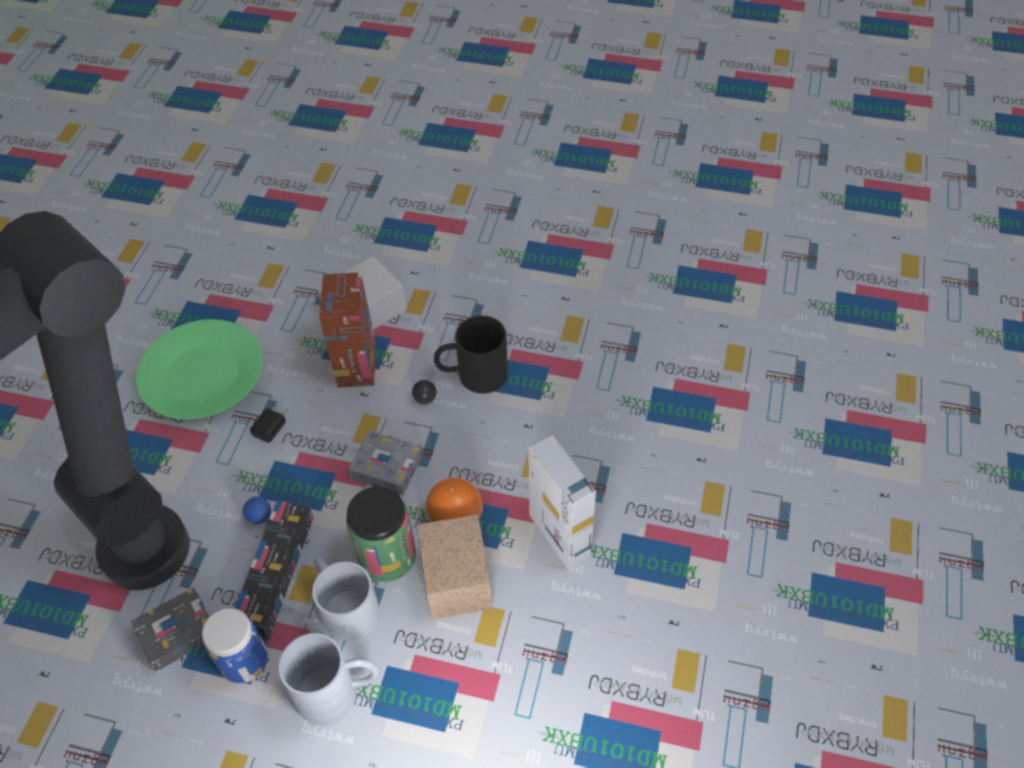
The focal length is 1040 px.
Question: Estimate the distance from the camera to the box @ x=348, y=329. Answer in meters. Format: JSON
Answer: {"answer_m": 1.53}

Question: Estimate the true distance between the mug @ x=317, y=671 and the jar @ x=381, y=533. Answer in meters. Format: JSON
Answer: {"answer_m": 0.21}

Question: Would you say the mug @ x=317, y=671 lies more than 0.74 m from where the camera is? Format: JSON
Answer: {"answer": true}

